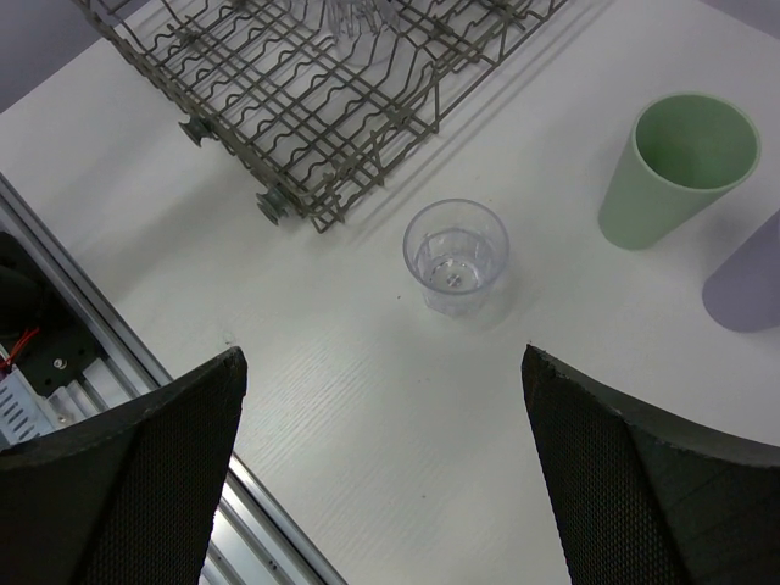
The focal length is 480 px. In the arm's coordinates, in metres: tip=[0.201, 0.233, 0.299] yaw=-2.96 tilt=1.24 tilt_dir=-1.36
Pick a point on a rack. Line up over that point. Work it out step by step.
Rack: at (318, 124)
Spot straight below the gripper: (419, 435)
Offset right in the picture ~ -0.099 m
Offset up in the picture ~ 0.334 m
Picture right, in the arm's axes = (cos(yaw), sin(yaw)) = (cos(-2.96), sin(-2.96)) = (-0.984, -0.181)
Picture up, in the arm's axes = (-sin(yaw), cos(yaw)) = (0.181, -0.984)
Move = offset right * picture right + offset up * picture up = -0.099 * (-0.984, -0.181) + 0.334 * (0.181, -0.984) = (0.158, -0.311) m
Target = tip + move = (0.201, 0.233) + (0.158, -0.311) = (0.359, -0.078) m
Length of the move = sqrt(0.158**2 + (-0.311)**2) = 0.349 m
Lined up before the move (within 0.02 m)? 0.349 >= 0.02, so no
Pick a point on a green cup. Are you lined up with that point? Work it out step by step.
Green cup: at (691, 149)
Spot straight below the gripper: (419, 435)
Offset right in the picture ~ 0.234 m
Offset up in the picture ~ 0.212 m
Picture right, in the arm's axes = (cos(yaw), sin(yaw)) = (cos(-2.96), sin(-2.96)) = (-0.984, -0.181)
Picture up, in the arm's axes = (-sin(yaw), cos(yaw)) = (0.181, -0.984)
Move = offset right * picture right + offset up * picture up = 0.234 * (-0.984, -0.181) + 0.212 * (0.181, -0.984) = (-0.192, -0.251) m
Target = tip + move = (0.201, 0.233) + (-0.192, -0.251) = (0.009, -0.018) m
Length of the move = sqrt((-0.192)**2 + (-0.251)**2) = 0.316 m
Lined up (within 0.02 m)? 0.316 >= 0.02, so no
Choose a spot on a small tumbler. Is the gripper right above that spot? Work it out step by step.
Small tumbler: at (456, 240)
Spot straight below the gripper: (419, 435)
Offset right in the picture ~ 0.042 m
Offset up in the picture ~ 0.171 m
Picture right, in the arm's axes = (cos(yaw), sin(yaw)) = (cos(-2.96), sin(-2.96)) = (-0.984, -0.181)
Picture up, in the arm's axes = (-sin(yaw), cos(yaw)) = (0.181, -0.984)
Move = offset right * picture right + offset up * picture up = 0.042 * (-0.984, -0.181) + 0.171 * (0.181, -0.984) = (-0.010, -0.176) m
Target = tip + move = (0.201, 0.233) + (-0.010, -0.176) = (0.191, 0.057) m
Length of the move = sqrt((-0.010)**2 + (-0.176)**2) = 0.176 m
Lined up (within 0.02 m)? 0.176 >= 0.02, so no
